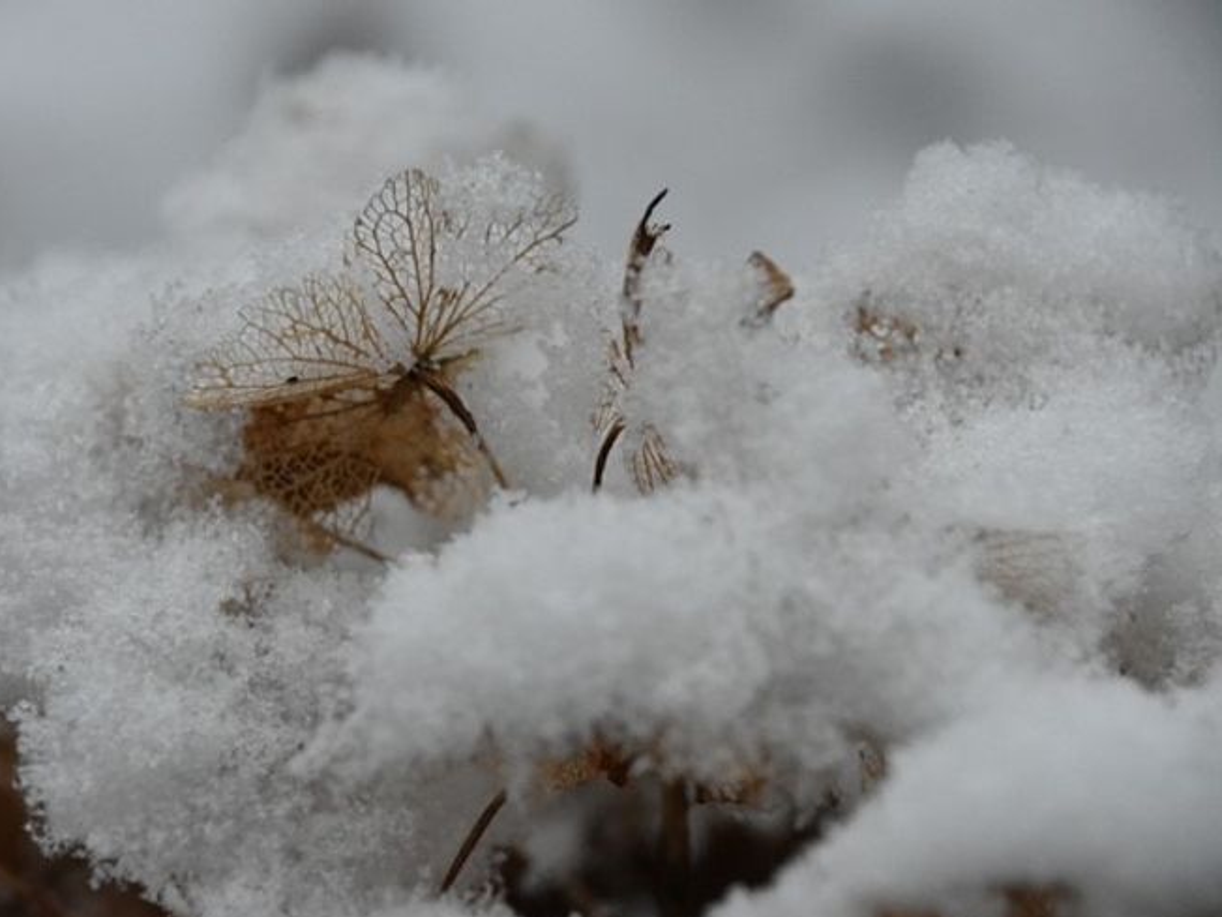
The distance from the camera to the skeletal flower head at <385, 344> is 16.6 centimetres.
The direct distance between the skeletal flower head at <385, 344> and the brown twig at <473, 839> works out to 3.7 centimetres.
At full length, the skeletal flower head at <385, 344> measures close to 3.1 centimetres.
